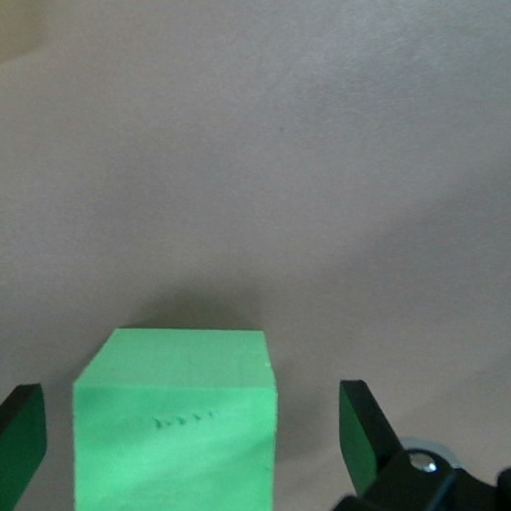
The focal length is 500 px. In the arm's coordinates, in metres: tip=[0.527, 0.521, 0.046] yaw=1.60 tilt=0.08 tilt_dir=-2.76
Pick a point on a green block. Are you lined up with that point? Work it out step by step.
Green block: pixel (175, 421)
Going straight down, the gripper lands at: (192, 391)
Offset right in the picture ≈ -0.004 m
Offset up in the picture ≈ -0.004 m
Picture right, in the arm's axes = (cos(yaw), sin(yaw)) = (cos(1.60), sin(1.60)) = (-0.029, 1.000)
Picture up, in the arm's axes = (-sin(yaw), cos(yaw)) = (-1.000, -0.029)
Move = offset right × picture right + offset up × picture up = -0.004 × (-0.029, 1.000) + (-0.004) × (-1.000, -0.029) = (0.004, -0.004) m
New position = tip + move = (0.527, 0.521) + (0.004, -0.004) = (0.531, 0.517) m
Length of the move = √(0.004² + (-0.004)²) = 0.006 m
Lined up (within 0.02 m)? 0.006 < 0.02, so yes
